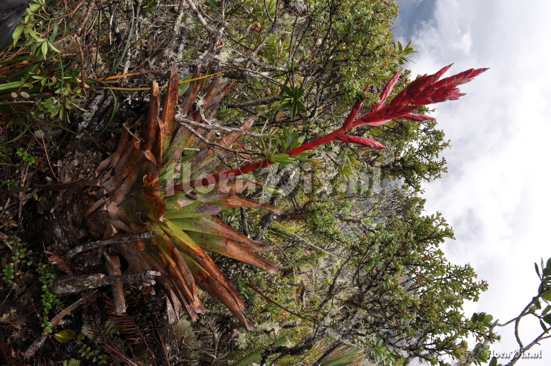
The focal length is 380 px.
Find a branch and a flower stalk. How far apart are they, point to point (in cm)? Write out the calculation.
Branch: at (99, 281), depth: about 85.4 cm
Flower stalk: at (374, 117), depth: about 71.5 cm
Gap in the image plane: about 68.4 cm
Depth gap = 85.4 - 71.5 = 13.9 cm
Total distance = sqrt(gap in the image plane^2 + depth gap^2) = sqrt(68.4^2 + 13.9^2) = 69.8 cm
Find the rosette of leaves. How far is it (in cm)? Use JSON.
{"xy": [168, 209], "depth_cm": 88.0}
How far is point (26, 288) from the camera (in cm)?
92.7
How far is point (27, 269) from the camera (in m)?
0.947
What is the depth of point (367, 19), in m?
0.997
